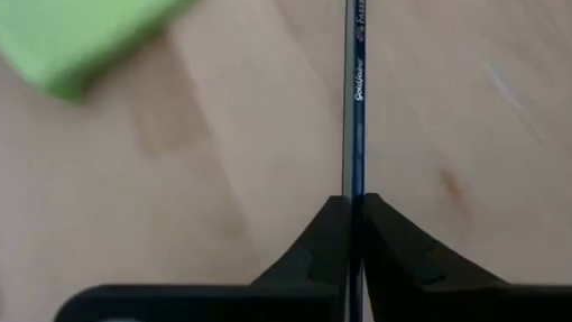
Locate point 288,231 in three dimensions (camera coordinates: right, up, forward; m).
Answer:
(0.001, -0.025, 0.131)

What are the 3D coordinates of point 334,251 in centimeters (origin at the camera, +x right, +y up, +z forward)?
(1.0, -1.7, 7.0)

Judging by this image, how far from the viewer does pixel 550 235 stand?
4.64 inches

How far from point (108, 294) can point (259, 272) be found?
3.78 inches

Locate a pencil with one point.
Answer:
(356,69)

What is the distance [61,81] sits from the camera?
13.8 centimetres

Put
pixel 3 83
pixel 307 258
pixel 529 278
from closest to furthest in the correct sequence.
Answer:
pixel 307 258 < pixel 529 278 < pixel 3 83

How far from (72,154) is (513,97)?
0.17 meters

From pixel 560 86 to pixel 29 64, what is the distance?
196 millimetres

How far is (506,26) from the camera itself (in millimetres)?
135

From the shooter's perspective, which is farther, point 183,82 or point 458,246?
point 183,82

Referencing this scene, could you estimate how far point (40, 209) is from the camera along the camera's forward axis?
0.14 metres

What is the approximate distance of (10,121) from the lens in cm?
15.5

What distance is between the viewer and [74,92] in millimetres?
148

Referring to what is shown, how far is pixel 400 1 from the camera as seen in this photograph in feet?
0.47

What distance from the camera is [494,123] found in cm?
12.8

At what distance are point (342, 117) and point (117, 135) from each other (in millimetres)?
89
